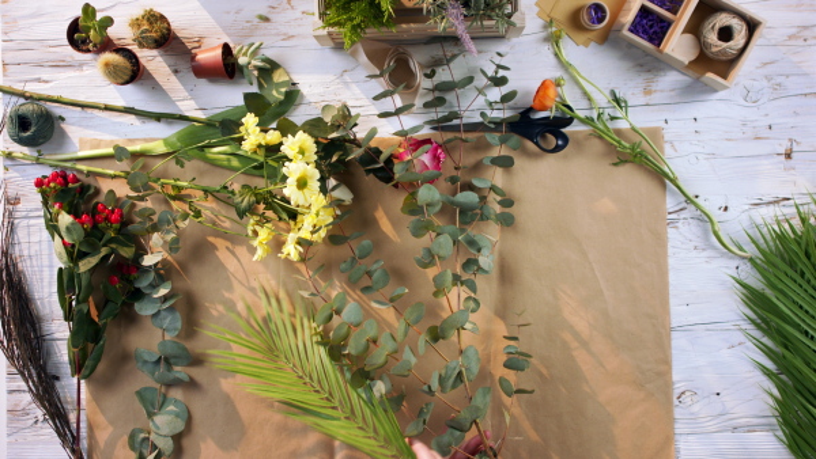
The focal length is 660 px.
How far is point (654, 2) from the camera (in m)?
0.88
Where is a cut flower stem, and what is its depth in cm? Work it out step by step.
Location: (624, 145)
Edge pixels: (551, 26), (744, 257)
Size in the image = √((744 − 551)² + (257 − 26)²) = 301 px
True size ≈ 40.5 cm
Distance from the camera = focal length × true size / size in the image = 660 × 40.5 / 301 = 88.8 cm
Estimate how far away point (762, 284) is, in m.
0.91
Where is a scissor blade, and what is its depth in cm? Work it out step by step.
Location: (468, 126)
Edge pixels: (431, 128), (501, 126)
Size in the image = √((501 − 431)² + (128 − 126)²) = 70 px
True size ≈ 9.6 cm
Distance from the camera = focal length × true size / size in the image = 660 × 9.6 / 70 = 90.5 cm
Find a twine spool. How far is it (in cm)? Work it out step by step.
Location: (724, 35)
Edge pixels: (710, 57), (736, 15)
Size in the image = √((736 − 710)² + (57 − 15)²) = 49 px
True size ≈ 6.4 cm
Distance from the camera = focal length × true size / size in the image = 660 × 6.4 / 49 = 86.2 cm
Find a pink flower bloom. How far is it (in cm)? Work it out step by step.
Location: (426, 158)
Edge pixels: (397, 148), (444, 160)
Size in the image = √((444 − 397)² + (160 − 148)²) = 49 px
True size ≈ 6.3 cm
Distance from the camera = focal length × true size / size in the image = 660 × 6.3 / 49 = 84.9 cm
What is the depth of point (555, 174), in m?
0.91
